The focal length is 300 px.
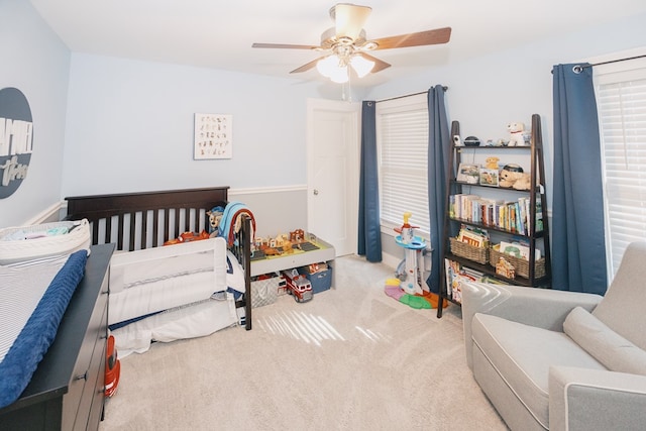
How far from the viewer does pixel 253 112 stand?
3361 mm

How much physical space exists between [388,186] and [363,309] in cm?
175

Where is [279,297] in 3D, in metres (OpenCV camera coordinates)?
(-0.45, 0.83, 3.09)

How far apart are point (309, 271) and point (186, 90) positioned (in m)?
2.19

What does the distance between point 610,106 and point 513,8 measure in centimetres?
95

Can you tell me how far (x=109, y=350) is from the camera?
174 cm

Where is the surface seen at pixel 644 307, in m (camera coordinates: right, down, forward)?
(1.59, 0.45, 1.50)

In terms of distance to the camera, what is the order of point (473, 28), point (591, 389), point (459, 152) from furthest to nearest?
point (459, 152), point (473, 28), point (591, 389)

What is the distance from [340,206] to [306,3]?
106 inches

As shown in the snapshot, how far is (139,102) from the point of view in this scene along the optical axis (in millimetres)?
2830

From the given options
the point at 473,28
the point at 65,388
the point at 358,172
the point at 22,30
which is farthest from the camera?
the point at 358,172

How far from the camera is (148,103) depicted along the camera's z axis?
9.41 feet

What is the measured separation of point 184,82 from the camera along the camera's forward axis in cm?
299

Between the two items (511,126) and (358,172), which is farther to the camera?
(358,172)

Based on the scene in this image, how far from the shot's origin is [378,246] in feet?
13.1

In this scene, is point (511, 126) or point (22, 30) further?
point (511, 126)

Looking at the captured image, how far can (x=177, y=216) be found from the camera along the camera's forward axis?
9.94 ft

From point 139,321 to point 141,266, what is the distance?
1.31ft

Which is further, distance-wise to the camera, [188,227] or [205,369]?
[188,227]

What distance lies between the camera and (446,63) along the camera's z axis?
2891 mm

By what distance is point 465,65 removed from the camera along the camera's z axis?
2.82m

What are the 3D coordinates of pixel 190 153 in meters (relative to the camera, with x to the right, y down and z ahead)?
(-1.35, -0.63, 3.09)

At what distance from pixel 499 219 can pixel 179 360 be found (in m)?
2.58
